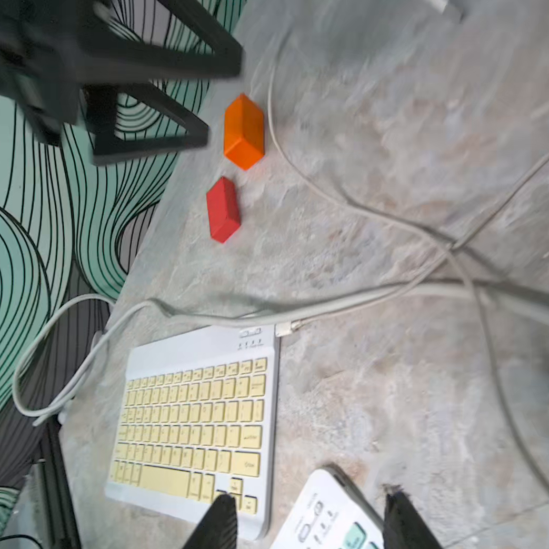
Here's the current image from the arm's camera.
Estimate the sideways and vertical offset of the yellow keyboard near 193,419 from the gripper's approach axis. 0.09 meters left, then 0.12 meters down
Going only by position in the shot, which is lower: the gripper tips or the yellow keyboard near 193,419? the gripper tips
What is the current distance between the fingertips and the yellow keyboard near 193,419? 0.22 meters
